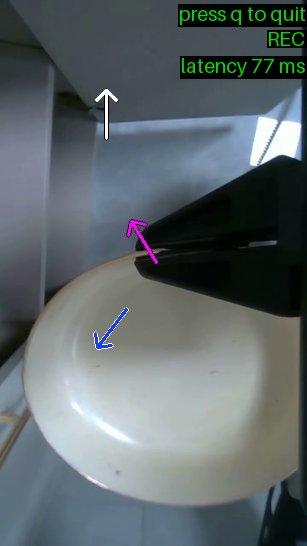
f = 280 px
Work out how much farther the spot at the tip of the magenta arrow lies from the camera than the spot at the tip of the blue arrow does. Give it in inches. 26.2 in
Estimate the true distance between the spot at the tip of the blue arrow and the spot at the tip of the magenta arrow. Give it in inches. 27.3 in
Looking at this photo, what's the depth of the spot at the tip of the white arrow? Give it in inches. 18.4 in
